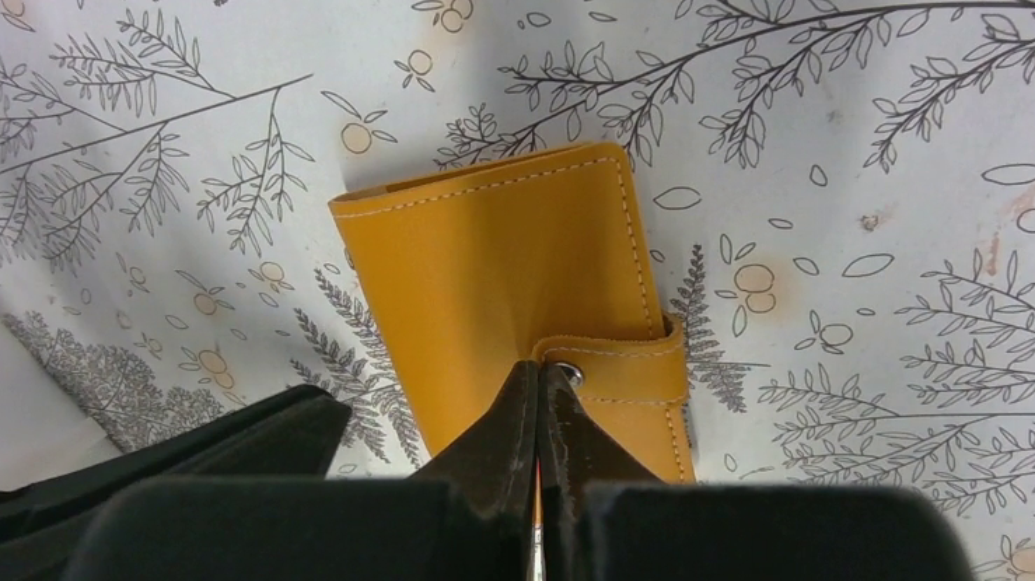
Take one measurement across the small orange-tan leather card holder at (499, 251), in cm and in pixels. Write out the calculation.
Physical span ≈ 7.2 cm
Edge pixels: (399, 376), (654, 292)
Apparent span = √((654 - 399)² + (376 - 292)²) = 268 px
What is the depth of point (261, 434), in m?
0.16
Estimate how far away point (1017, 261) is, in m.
0.13
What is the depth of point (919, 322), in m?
0.14
